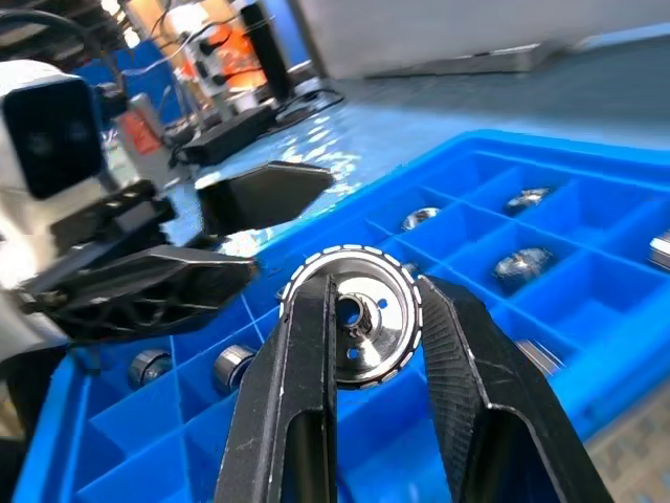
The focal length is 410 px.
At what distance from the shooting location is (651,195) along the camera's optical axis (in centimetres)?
21.3

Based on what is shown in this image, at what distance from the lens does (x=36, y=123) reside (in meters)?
0.143

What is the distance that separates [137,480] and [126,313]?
0.116m

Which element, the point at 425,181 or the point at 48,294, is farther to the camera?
the point at 425,181

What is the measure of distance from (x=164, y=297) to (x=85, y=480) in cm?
15.0

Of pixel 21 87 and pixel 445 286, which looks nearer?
pixel 445 286

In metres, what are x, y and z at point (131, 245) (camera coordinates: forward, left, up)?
(0.159, 0.077, 0.002)

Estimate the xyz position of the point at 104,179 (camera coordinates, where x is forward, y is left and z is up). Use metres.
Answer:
(0.179, 0.099, 0.031)

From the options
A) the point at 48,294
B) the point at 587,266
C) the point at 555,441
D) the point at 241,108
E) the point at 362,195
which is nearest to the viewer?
the point at 555,441

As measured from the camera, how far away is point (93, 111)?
15.9 cm

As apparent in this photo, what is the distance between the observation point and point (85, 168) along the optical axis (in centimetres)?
15.7

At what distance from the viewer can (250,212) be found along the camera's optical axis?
181 millimetres

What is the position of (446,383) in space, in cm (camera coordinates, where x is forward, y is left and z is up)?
(7.6, -2.2, -2.5)

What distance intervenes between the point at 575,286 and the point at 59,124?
0.234m

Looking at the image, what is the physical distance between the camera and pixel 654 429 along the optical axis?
0.141 metres

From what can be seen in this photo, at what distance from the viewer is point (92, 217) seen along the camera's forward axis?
150 mm

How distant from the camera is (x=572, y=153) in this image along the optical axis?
25.6cm

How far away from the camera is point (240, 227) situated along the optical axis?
0.610ft

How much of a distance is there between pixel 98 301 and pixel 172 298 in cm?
3.2

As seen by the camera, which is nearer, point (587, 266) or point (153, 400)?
point (587, 266)

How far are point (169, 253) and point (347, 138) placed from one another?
586 millimetres

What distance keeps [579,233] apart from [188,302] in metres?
0.234

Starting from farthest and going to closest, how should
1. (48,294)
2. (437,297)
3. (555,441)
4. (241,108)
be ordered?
(241,108) → (48,294) → (437,297) → (555,441)
